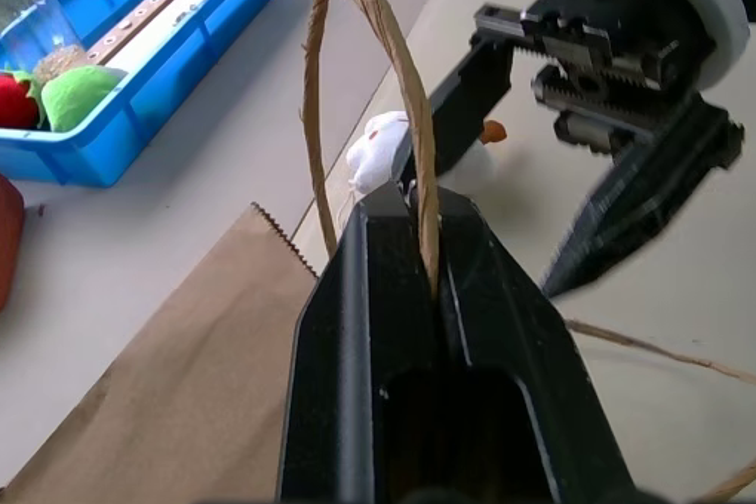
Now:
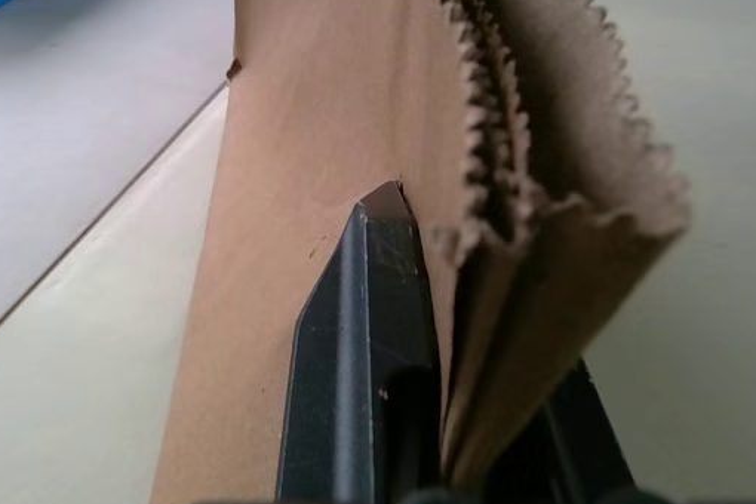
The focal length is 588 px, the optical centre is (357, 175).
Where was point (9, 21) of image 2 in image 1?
[133, 188]
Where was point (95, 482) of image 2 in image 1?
out of view
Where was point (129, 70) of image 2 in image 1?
[225, 227]
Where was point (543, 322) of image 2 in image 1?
on the gripper
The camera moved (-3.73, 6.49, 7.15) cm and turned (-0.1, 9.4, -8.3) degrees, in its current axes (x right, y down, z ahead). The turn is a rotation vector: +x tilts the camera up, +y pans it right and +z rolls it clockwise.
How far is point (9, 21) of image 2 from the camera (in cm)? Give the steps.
Same point in image 1: (133, 188)
Lens distortion: small
Without the rotation = (133, 188) rotated by (0.1, -9.4, 8.3) degrees = (15, 145)
Parallax in y = 145 - 21 = 124 px
Pixels from centre = 145 - 175 = -30 px
Depth = (focal length × move down - pixels from centre × move ahead) / parallax = (588 × 6.49 - (-30) × 7.15) / 124 = (3816.12 - (-214.5)) / 124 = 4030.62 / 124 = 32.5 cm
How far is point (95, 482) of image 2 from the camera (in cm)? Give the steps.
Same point in image 1: out of view, so can't triangulate
Estimated depth ≈ 14.0 cm
